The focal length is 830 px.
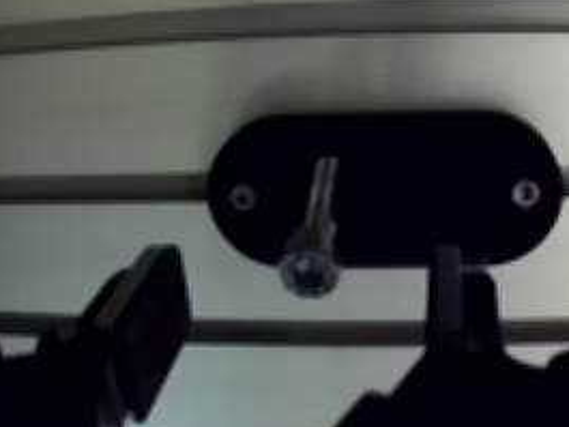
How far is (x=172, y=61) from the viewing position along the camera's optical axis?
0.245m

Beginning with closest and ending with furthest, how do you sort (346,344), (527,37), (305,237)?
(305,237)
(527,37)
(346,344)

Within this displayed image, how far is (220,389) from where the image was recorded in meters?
0.280

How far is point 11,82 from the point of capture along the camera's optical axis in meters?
0.257

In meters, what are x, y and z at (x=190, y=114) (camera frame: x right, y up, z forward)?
(-0.029, 0.030, 0.249)

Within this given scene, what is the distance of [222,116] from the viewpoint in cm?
24.7

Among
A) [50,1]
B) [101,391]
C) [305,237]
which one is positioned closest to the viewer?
[101,391]

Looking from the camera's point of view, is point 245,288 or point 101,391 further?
point 245,288

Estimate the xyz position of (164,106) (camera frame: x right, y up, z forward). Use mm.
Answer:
(-37, 32, 250)

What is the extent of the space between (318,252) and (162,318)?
0.045 m

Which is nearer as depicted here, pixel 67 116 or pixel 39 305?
pixel 67 116

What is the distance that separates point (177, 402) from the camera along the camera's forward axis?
0.935 ft

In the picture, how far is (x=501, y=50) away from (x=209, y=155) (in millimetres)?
93

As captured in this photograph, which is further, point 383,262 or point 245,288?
point 245,288

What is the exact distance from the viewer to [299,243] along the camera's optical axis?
0.200m

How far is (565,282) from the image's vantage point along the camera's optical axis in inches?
9.61

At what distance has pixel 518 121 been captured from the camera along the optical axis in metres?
0.227

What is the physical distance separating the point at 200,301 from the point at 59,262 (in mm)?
52

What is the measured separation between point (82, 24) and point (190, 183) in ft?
0.202

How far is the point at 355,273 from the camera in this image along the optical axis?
0.842 ft

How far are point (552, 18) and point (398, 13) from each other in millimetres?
45

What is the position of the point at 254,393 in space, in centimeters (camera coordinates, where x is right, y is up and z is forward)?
(-1.1, -6.1, 27.8)

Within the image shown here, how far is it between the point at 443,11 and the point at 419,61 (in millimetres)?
16
